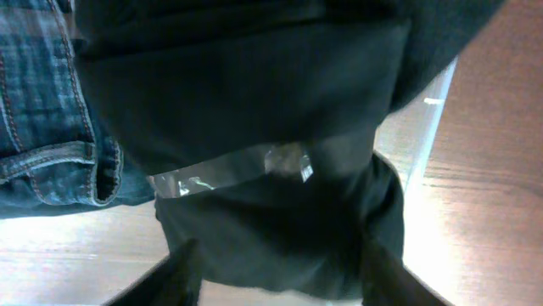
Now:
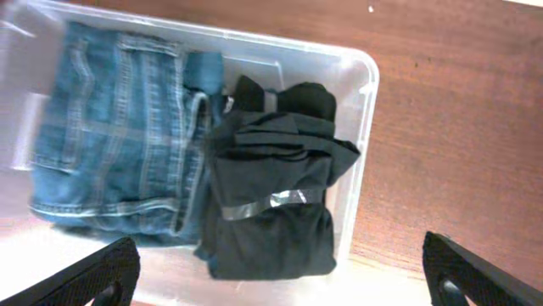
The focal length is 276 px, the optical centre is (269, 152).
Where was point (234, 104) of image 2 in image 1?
out of view
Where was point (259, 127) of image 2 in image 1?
out of view
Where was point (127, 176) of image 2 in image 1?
out of view
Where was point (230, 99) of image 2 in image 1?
out of view
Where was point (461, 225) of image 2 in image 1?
[528, 110]
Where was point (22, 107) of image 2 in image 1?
out of view
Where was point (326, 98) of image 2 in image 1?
out of view
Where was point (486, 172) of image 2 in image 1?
out of view
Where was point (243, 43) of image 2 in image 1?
out of view
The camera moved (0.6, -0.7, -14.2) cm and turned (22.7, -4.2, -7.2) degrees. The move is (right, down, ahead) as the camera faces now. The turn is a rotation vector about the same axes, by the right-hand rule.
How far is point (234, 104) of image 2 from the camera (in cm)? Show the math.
In image 1: out of view, so can't triangulate
Depth by eye ~ 29.4 cm
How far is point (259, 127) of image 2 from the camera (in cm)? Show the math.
In image 1: out of view, so can't triangulate
Depth by eye ~ 25.0 cm
